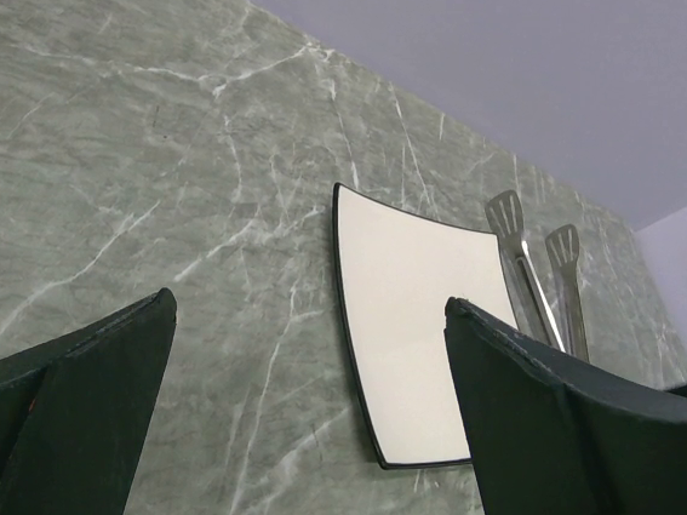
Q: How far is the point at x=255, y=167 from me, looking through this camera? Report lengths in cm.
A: 37.5 centimeters.
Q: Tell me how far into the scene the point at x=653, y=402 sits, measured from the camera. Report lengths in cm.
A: 7.1 centimeters.
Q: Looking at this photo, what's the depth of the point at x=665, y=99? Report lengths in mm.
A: 648 millimeters.
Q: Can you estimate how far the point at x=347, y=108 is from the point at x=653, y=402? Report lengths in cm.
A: 46.1 centimeters.
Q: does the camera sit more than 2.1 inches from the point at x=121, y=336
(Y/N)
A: Y.
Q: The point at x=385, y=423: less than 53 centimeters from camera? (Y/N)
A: Y.
